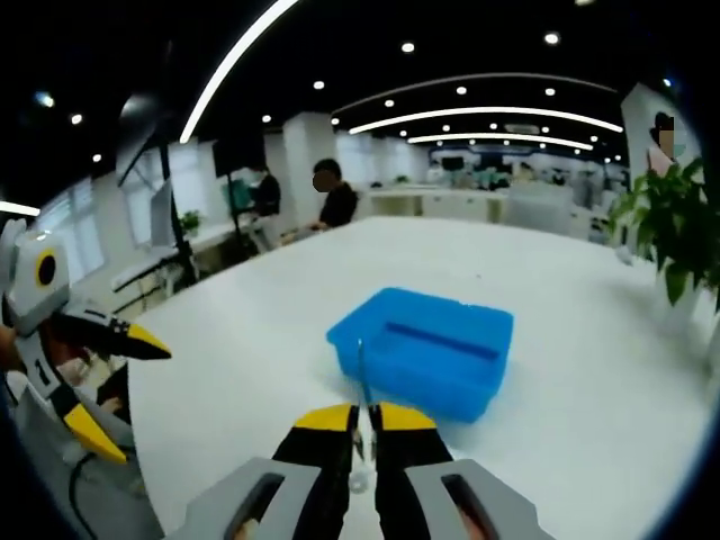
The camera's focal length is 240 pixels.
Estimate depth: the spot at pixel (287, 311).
Roughly 399 mm.

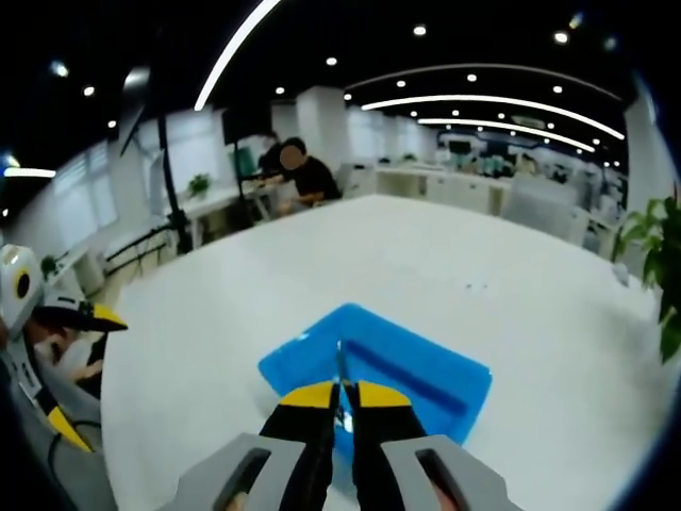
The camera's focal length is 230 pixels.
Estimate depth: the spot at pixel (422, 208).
Roughly 823 mm.

